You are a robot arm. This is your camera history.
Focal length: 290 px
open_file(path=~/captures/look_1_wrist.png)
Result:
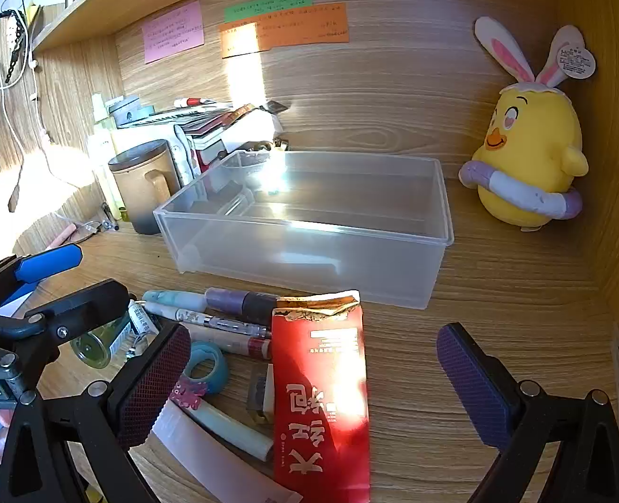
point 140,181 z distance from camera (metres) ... 0.315
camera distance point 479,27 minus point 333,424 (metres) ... 0.104
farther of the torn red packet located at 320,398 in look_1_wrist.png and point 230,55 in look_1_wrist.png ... point 230,55 in look_1_wrist.png
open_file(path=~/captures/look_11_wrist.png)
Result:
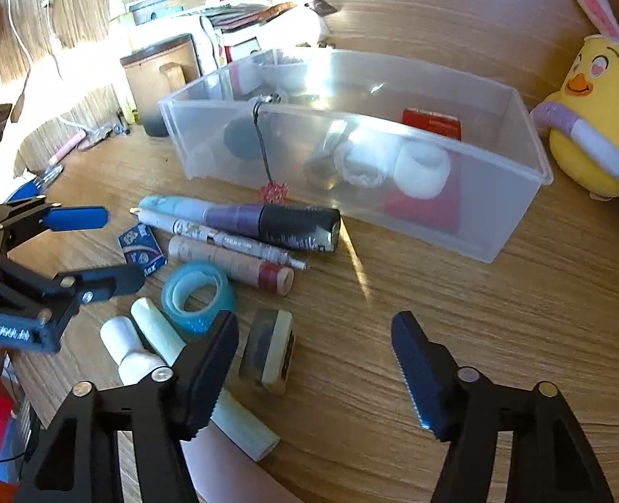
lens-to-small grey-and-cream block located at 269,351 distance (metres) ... 0.114
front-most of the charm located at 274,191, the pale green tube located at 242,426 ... pale green tube
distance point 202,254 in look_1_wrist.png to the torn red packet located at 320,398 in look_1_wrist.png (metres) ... 0.179
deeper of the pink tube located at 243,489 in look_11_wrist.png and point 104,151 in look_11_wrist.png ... point 104,151 in look_11_wrist.png
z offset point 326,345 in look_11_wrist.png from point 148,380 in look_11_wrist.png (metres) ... 0.073
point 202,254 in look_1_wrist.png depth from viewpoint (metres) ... 0.268
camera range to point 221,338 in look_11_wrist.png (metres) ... 0.091
